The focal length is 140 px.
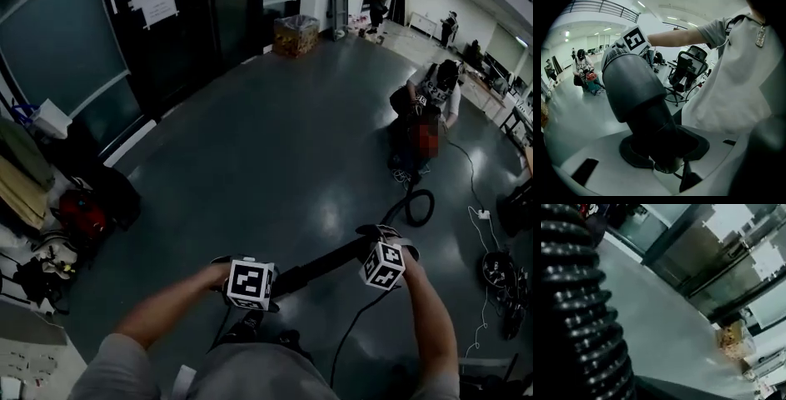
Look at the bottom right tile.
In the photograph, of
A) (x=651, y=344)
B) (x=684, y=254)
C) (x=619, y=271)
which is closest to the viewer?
(x=651, y=344)

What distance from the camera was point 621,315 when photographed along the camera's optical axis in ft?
4.537

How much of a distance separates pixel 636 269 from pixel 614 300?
2.539ft

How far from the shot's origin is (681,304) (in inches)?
95.83

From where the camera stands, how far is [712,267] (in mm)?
2275

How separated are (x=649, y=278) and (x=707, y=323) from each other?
1.411 meters

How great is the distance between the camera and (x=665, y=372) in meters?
1.420

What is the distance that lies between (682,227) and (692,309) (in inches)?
53.56

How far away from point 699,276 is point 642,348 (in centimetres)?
150.9

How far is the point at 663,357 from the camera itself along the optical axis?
4.997 ft

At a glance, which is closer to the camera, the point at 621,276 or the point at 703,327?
the point at 621,276

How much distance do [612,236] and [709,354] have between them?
91.40 inches

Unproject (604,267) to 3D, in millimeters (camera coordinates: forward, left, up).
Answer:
(1571, 661, 415)

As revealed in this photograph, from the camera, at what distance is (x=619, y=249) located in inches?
80.14

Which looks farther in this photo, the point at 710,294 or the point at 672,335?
the point at 710,294

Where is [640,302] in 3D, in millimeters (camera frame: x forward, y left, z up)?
(1707, 269, 1)

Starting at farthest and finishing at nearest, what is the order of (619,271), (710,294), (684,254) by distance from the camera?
(710,294) > (684,254) > (619,271)

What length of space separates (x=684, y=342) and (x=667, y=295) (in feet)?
2.390

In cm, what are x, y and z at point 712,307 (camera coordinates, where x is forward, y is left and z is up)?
(276.2, -88.8, -9.8)

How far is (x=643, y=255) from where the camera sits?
2.172 m

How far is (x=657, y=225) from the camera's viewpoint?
1936 millimetres

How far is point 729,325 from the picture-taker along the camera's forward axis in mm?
2849

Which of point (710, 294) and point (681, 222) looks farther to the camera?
point (710, 294)
